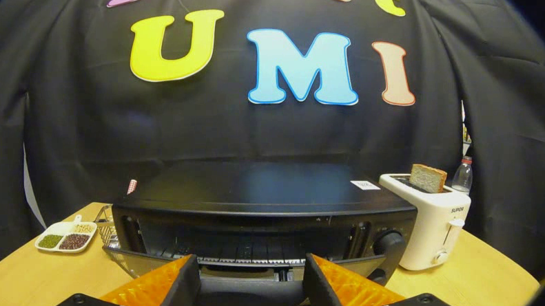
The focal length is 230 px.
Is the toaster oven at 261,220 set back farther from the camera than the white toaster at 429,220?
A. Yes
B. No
B.
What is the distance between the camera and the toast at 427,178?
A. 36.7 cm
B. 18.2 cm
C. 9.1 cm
A.
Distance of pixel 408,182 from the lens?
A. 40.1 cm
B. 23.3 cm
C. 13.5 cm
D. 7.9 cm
A.
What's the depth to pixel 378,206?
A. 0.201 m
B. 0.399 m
A.
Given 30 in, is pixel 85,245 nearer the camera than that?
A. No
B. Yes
B.
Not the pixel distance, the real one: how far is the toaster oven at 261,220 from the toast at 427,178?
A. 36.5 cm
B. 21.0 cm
A.
